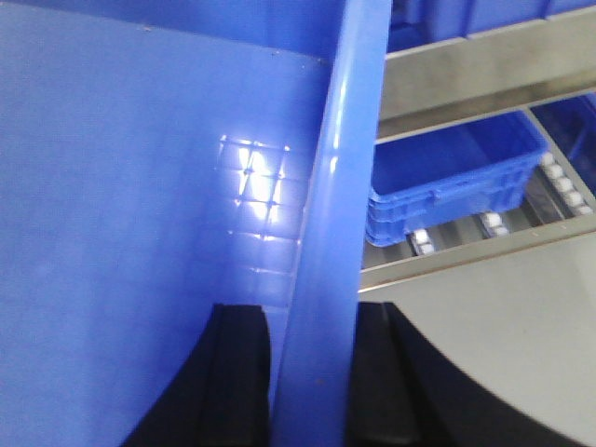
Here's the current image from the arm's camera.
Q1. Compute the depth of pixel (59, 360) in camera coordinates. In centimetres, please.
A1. About 24.6 centimetres.

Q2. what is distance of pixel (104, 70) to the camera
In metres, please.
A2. About 0.331 metres.

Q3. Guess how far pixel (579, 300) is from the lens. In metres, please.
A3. About 1.093 metres.

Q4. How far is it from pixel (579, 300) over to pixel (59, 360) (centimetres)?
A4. About 116.6 centimetres.

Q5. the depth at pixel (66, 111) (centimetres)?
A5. About 31.6 centimetres.

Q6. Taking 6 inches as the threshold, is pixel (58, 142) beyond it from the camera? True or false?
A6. True.

